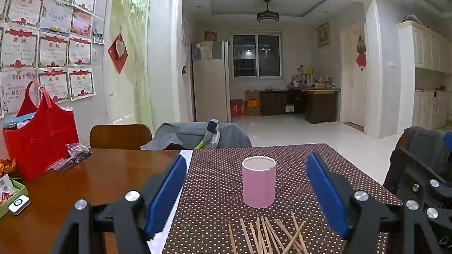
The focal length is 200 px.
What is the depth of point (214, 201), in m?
0.463
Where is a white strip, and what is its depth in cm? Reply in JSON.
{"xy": [156, 244], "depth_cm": 28.7}
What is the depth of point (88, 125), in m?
1.049
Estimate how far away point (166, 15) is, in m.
2.307
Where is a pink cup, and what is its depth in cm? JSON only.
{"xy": [258, 170], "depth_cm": 41.9}
